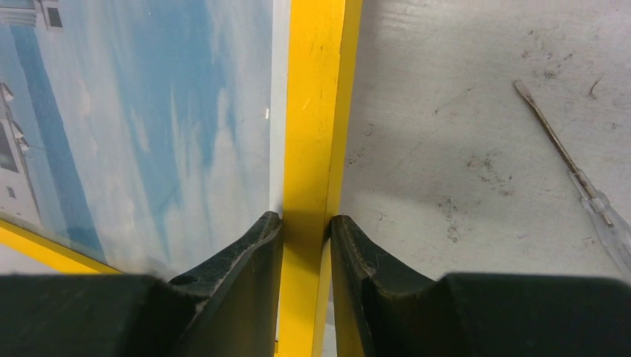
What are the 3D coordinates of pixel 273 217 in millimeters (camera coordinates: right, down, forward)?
(-16, 16, 129)

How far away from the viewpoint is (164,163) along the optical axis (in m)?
0.21

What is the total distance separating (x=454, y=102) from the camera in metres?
0.16

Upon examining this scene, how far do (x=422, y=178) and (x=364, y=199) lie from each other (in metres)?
0.04

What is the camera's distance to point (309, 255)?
0.14 metres

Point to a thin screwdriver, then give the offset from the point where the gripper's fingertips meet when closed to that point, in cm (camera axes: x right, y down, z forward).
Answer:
(573,175), offset (12.9, -2.0, 0.5)

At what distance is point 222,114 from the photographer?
0.581 feet

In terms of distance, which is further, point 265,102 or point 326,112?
point 265,102

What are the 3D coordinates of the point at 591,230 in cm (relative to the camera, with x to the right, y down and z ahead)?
(14.2, 2.7, 16.2)

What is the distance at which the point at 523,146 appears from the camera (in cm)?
15.7

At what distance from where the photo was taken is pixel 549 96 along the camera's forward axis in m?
0.15

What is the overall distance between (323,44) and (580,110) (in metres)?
0.12

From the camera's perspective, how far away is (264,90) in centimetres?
16.1

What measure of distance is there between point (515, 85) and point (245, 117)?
0.434 feet

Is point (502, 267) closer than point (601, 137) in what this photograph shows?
No

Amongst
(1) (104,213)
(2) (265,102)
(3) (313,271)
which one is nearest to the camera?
(3) (313,271)

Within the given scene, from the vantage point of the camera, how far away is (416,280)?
0.07 m
